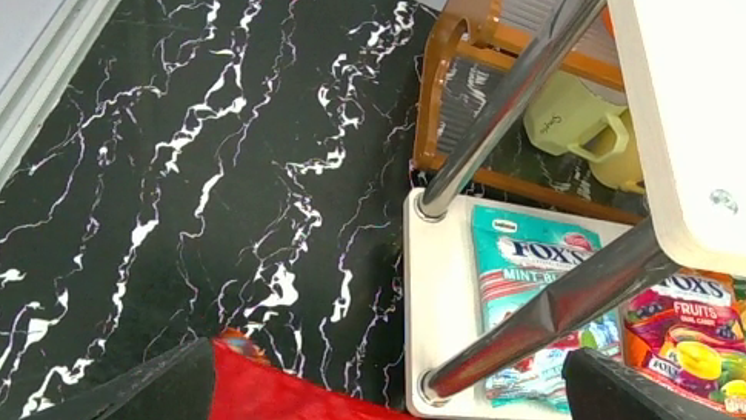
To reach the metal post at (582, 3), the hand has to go right.
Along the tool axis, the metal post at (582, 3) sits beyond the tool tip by 0.23 m.
